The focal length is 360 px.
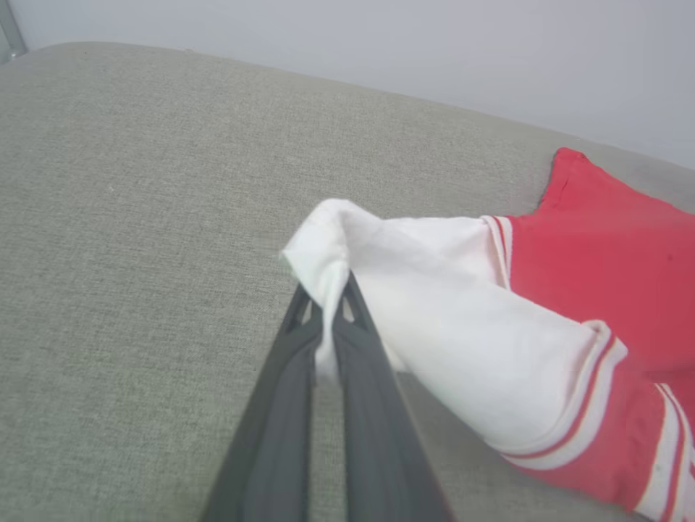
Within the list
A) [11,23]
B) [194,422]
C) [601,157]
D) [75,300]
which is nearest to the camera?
[194,422]

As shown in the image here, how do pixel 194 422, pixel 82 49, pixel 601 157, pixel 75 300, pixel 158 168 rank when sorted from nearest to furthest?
1. pixel 194 422
2. pixel 75 300
3. pixel 158 168
4. pixel 82 49
5. pixel 601 157

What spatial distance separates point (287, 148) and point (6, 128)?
0.688ft

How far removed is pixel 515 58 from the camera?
530 mm

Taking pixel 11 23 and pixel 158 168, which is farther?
pixel 11 23

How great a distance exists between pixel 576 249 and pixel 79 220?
13.49 inches

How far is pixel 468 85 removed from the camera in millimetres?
564

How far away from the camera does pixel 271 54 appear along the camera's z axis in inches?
21.37

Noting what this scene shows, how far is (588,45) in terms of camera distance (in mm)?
510

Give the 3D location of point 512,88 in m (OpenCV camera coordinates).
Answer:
(0.268, -0.281, 0.563)

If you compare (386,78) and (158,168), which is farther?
(386,78)

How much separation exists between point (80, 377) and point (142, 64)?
1.099ft

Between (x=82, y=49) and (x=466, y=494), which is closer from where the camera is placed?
(x=466, y=494)

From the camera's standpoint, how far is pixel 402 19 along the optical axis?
49.9 centimetres

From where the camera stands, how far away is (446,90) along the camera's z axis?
22.55 inches

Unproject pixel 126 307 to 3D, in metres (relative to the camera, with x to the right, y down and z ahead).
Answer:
(-0.113, 0.023, 0.180)

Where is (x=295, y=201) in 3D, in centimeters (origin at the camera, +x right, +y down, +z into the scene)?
(-3.6, -4.2, 24.8)

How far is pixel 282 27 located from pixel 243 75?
0.663ft

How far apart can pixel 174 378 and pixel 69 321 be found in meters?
0.062

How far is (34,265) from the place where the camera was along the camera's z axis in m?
0.185

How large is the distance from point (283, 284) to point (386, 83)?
19.00 inches

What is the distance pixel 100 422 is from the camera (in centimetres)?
15.0

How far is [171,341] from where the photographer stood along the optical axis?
175 mm
